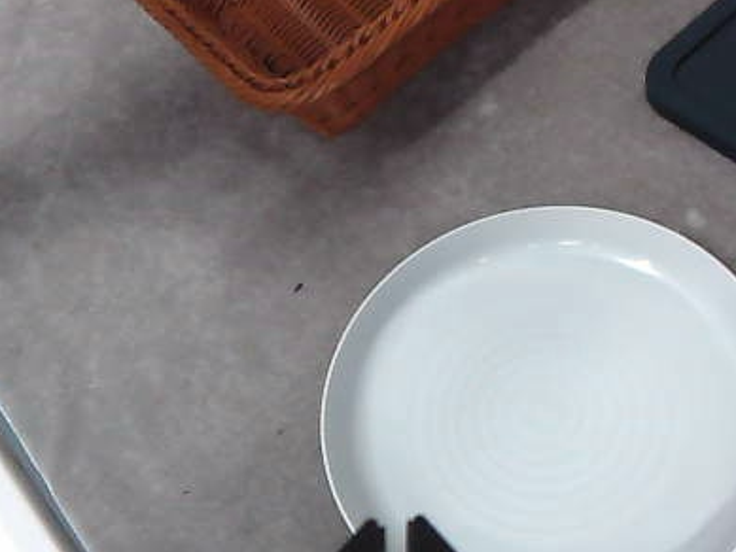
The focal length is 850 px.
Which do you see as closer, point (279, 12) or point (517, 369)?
point (517, 369)

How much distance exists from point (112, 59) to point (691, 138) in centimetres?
35.7

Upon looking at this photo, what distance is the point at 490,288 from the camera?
0.386m

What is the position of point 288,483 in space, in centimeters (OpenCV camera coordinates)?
(-3.5, 9.1, 36.9)

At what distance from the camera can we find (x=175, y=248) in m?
0.461

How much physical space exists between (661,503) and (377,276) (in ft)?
0.551

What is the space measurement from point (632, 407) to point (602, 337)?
34 mm

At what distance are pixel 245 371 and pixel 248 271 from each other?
0.057 meters

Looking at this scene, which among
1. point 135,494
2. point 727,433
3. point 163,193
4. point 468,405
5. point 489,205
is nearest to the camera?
point 727,433

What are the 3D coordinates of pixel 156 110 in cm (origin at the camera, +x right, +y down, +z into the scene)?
(-12.6, -9.8, 52.2)

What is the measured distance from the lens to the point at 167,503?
0.382 m

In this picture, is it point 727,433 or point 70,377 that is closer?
point 727,433

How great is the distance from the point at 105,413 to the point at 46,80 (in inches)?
10.04

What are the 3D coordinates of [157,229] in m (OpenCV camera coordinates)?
(-0.114, -0.025, 0.471)

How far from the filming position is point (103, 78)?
551mm

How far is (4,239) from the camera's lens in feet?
1.648

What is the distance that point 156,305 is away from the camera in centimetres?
44.4

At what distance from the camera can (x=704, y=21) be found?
16.86 inches

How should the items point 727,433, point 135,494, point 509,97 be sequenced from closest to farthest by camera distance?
point 727,433 < point 135,494 < point 509,97

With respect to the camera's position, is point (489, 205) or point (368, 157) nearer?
point (489, 205)

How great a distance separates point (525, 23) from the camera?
1.543 ft

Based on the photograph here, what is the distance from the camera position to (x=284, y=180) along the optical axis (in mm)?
463

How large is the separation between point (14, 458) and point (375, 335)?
19.2 centimetres
